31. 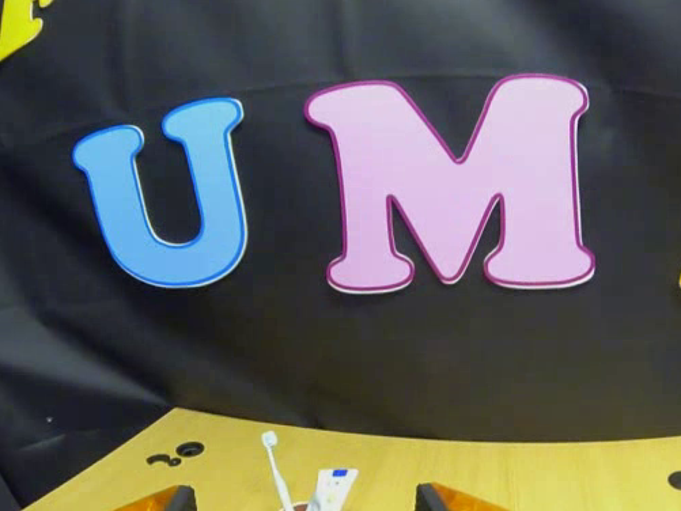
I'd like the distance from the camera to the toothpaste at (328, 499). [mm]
355 mm
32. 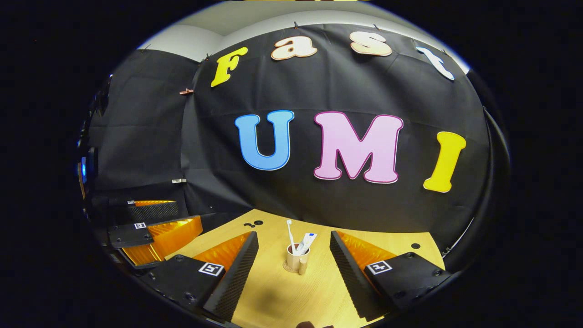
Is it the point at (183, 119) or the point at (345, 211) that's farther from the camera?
the point at (183, 119)
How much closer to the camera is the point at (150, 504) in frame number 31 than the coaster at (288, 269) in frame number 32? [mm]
298 mm
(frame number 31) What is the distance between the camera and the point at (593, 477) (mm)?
495 mm
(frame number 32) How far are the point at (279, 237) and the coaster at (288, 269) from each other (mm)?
223 mm
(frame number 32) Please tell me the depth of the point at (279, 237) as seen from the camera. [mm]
626 mm
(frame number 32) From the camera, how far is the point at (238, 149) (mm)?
746 mm
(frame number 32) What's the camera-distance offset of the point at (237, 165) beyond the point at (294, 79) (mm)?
282 mm
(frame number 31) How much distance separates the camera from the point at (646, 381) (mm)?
532 mm
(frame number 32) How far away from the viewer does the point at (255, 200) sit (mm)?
876 mm
